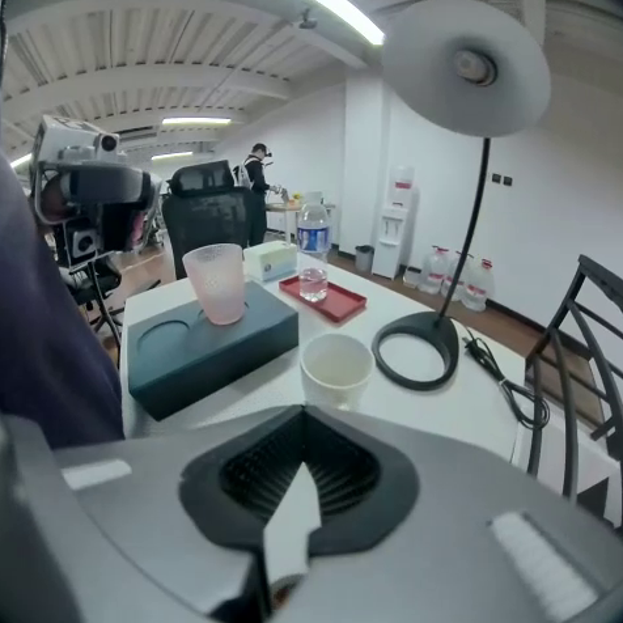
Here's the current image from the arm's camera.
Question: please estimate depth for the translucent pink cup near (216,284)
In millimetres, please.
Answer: 235 mm

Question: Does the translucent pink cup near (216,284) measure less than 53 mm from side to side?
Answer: no

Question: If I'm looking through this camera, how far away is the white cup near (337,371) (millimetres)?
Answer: 253 mm

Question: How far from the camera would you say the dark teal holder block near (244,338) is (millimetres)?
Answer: 250 mm

